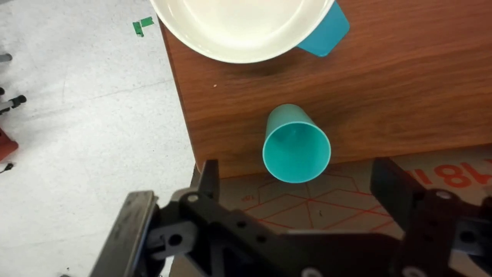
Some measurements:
1. What depth would a depth sensor at the camera report for the blue-green handle?
18.5 cm
2. teleop here, will the blue-green handle fit between the pads at 4 cm open? Write 1 for yes and 0 for no.
1
3. camera to the green cup distance pls
24.9 cm
4. Not the pixel distance, the real one: how far is the green cup at (296, 152) from the blue-green handle at (326, 32)?
10.4 cm
